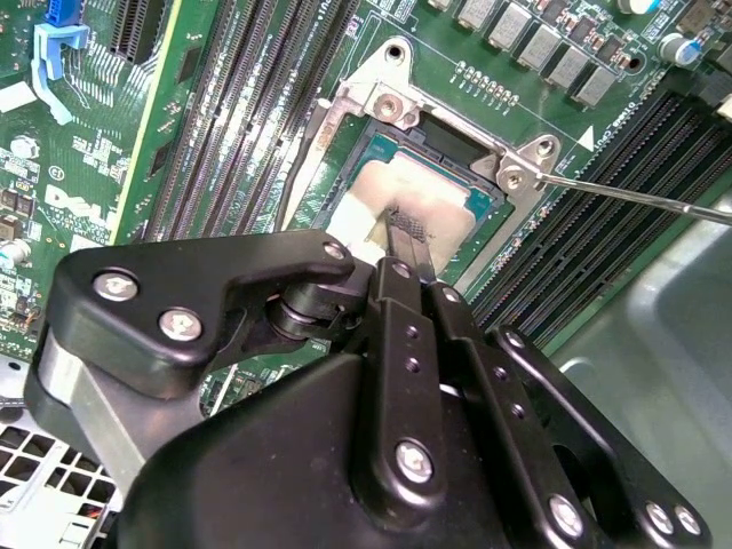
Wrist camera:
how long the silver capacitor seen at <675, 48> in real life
Approximately 1.1 cm.

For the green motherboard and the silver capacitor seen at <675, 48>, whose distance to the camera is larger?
The green motherboard, I'd say.

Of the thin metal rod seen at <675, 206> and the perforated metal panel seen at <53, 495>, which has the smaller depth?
The thin metal rod, it seems.

